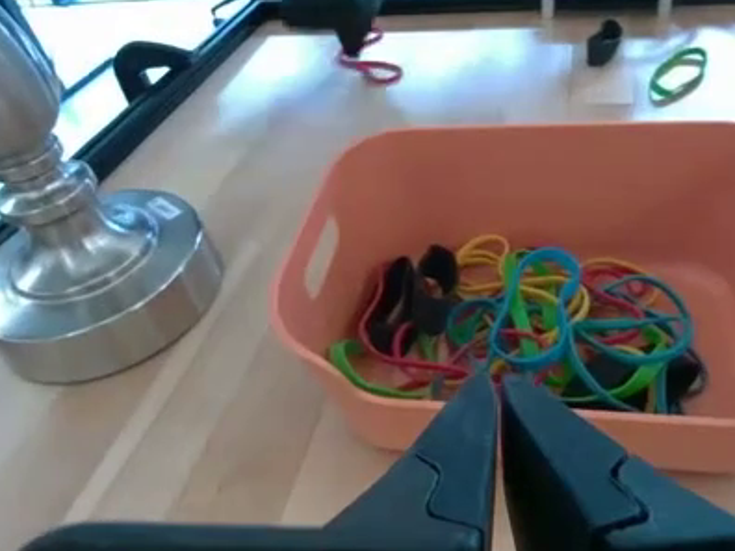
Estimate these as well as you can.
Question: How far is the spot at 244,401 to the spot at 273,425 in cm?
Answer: 2.2 cm.

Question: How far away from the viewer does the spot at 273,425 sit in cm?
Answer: 27.4 cm.

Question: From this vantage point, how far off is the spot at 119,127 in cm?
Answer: 49.8 cm.

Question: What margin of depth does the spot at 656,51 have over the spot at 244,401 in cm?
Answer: 19.8 cm.

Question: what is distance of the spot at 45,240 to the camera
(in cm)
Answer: 31.2 cm.

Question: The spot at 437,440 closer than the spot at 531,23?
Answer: Yes.

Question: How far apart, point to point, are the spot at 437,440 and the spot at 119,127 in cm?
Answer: 48.8 cm.

